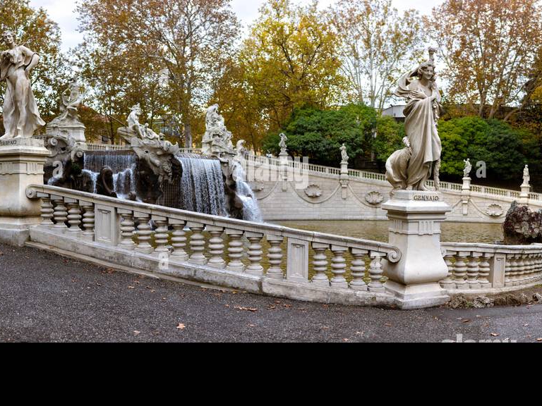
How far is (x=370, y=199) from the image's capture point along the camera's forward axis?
114 feet

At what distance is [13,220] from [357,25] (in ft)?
124

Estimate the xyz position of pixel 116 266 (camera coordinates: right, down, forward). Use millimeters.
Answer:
(-2271, 941, 7692)

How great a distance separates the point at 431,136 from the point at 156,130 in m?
33.2

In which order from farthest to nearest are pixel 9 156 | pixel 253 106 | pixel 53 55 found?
pixel 253 106
pixel 53 55
pixel 9 156

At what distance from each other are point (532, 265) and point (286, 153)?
81.1 ft

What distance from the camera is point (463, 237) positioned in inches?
936

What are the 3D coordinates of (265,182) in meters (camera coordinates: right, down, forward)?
(-0.38, -1.28, 33.22)

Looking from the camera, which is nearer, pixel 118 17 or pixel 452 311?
pixel 452 311

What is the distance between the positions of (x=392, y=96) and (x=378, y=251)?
39.7 meters

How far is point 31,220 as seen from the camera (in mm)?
8854

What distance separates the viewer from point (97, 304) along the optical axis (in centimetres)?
584

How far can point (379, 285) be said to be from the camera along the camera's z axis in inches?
282

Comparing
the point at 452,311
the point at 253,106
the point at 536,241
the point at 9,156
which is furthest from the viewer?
the point at 253,106

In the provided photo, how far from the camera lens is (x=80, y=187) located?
1846 centimetres

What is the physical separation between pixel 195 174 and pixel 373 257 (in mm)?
16157

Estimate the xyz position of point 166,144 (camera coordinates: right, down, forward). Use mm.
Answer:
(-4179, -2349, 20822)

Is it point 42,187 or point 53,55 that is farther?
point 53,55

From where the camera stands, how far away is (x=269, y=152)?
3841cm

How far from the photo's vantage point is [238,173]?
27.2 m

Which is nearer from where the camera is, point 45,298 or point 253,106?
point 45,298

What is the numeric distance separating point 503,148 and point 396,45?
11.5m
